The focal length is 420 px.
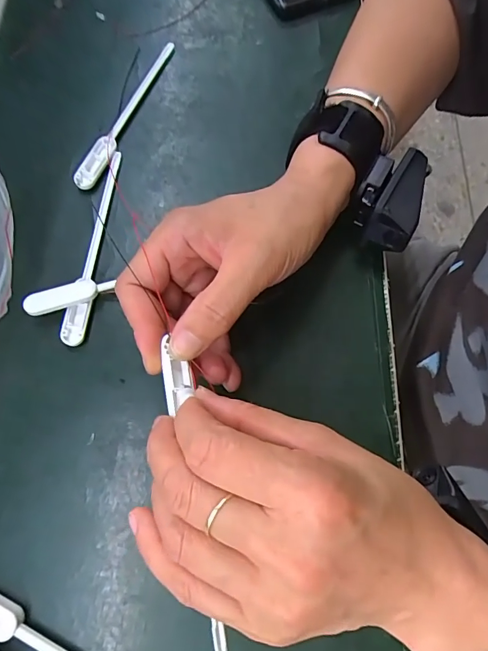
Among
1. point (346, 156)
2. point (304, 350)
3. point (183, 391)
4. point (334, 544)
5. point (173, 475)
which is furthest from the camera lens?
point (304, 350)

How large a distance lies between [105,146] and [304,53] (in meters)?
0.18

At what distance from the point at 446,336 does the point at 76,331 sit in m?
0.28

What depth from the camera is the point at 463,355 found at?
1.070 ft

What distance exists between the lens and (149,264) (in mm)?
207

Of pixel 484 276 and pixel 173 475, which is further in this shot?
pixel 484 276

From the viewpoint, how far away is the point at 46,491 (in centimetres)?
24.2

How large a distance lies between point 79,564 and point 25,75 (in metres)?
0.36

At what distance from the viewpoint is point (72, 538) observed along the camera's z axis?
0.24m

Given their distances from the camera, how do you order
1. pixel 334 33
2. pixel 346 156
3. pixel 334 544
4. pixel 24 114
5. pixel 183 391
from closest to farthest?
pixel 334 544, pixel 183 391, pixel 346 156, pixel 24 114, pixel 334 33

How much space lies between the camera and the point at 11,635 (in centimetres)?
21.5

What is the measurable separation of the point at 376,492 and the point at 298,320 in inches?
5.73

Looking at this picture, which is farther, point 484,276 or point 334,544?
point 484,276

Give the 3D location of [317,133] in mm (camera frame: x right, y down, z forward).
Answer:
(42, -111, 241)

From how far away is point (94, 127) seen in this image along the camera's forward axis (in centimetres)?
31.3

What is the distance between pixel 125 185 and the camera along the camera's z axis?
300 mm

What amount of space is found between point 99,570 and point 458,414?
0.28m

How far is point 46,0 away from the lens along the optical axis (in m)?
0.35

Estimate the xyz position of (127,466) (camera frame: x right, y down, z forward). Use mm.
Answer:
(-69, 84, 248)

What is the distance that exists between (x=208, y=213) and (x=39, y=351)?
0.14m

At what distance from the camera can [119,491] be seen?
0.798 ft

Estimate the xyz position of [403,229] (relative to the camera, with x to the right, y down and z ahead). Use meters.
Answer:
(0.095, -0.057, 0.249)

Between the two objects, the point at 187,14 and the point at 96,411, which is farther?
the point at 187,14
